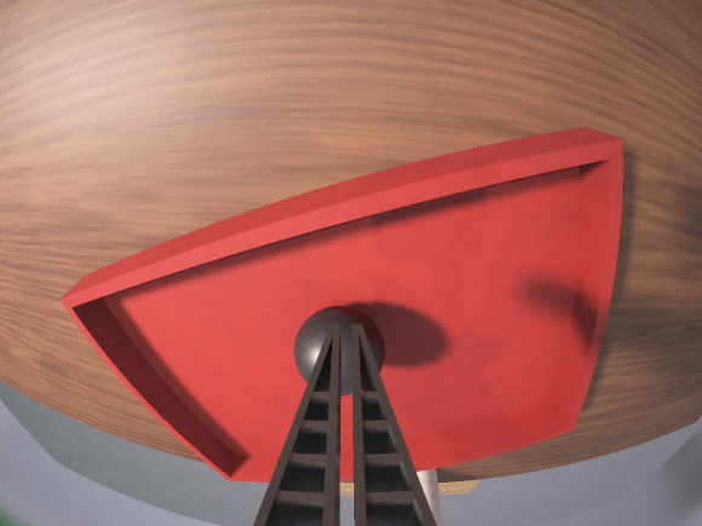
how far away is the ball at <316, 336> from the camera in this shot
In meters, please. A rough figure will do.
0.14 meters.
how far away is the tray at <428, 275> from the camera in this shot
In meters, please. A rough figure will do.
0.16 meters.
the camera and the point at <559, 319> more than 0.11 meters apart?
Yes.
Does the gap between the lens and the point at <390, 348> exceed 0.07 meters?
Yes.
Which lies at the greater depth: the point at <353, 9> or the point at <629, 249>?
The point at <629, 249>.
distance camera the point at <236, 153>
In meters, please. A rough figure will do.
0.13 meters.
